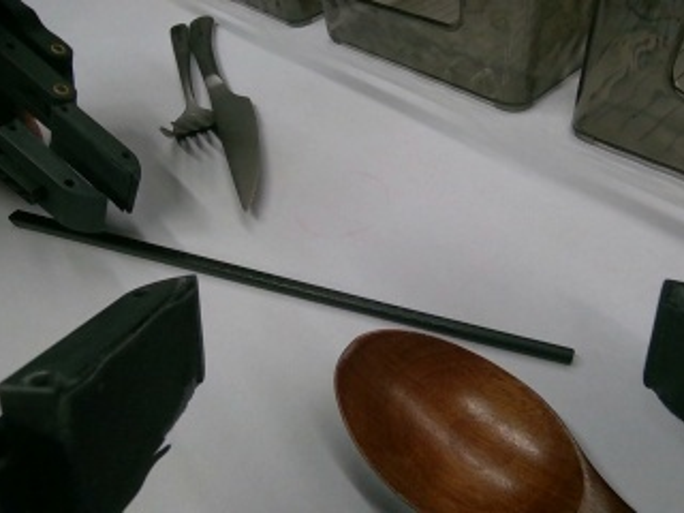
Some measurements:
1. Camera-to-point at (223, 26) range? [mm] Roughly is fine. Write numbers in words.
Three hundred forty-four millimetres
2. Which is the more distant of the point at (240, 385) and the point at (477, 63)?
The point at (477, 63)
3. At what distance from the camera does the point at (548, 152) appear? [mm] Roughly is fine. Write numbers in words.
One hundred eighty-seven millimetres
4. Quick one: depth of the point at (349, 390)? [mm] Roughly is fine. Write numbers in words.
One hundred seventeen millimetres
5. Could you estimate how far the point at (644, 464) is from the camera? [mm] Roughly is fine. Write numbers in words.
One hundred six millimetres
